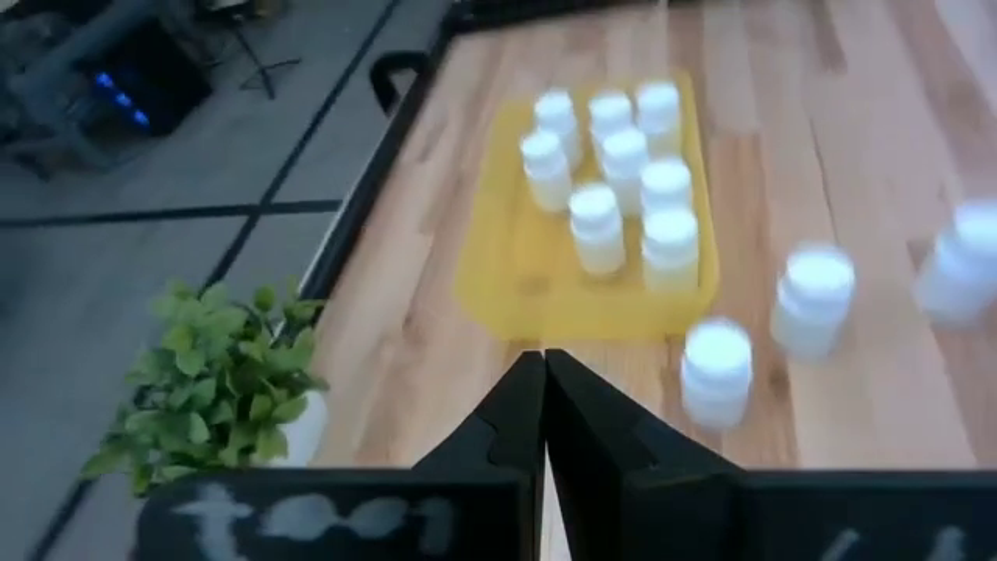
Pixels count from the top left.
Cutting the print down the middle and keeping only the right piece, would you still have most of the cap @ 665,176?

Yes

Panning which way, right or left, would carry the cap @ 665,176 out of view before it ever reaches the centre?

Left

